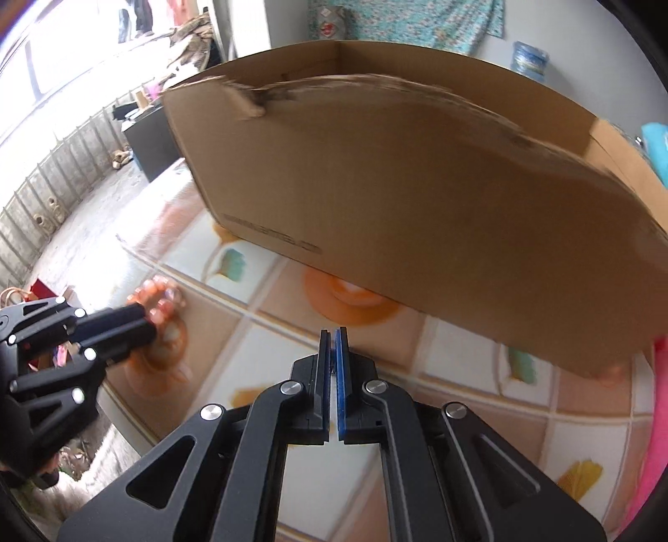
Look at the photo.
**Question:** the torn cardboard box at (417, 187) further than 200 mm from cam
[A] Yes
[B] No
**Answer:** [B]

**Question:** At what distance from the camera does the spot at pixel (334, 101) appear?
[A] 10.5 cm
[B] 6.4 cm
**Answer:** [B]

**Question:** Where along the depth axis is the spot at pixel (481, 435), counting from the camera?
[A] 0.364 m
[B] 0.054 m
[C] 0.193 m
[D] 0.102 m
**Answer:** [B]

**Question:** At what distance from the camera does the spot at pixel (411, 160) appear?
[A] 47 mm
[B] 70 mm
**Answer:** [B]

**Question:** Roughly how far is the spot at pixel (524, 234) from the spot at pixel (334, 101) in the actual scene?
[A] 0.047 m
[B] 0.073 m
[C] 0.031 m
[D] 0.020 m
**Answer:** [B]

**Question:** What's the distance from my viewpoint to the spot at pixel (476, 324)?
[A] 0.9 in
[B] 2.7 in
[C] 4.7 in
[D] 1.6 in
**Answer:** [C]

